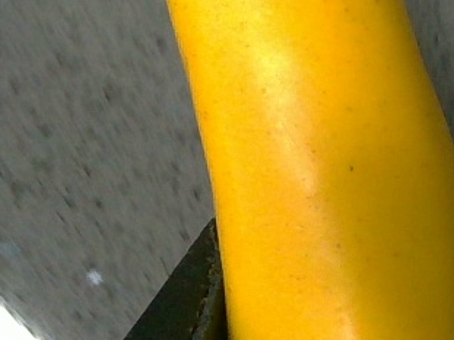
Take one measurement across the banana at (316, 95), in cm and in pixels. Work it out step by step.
Real span ~ 3.2 cm
Edge pixels: (196, 117), (427, 75)
Apparent span = sqrt((427 - 196)**2 + (117 - 75)**2) = 235 px
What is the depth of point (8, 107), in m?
0.165
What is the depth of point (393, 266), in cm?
6.7
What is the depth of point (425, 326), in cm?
6.7
